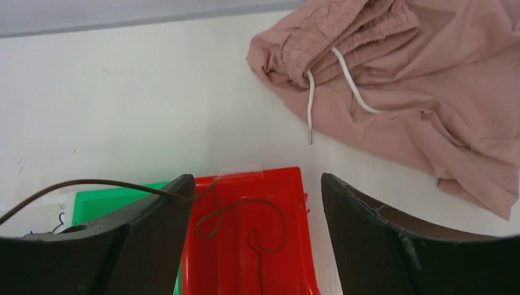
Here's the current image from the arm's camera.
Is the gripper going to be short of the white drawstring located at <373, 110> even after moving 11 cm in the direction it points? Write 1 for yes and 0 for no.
1

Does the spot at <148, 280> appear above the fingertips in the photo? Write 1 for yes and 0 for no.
0

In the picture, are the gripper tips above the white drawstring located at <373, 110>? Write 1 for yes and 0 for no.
0

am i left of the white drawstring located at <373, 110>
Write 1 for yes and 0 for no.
1

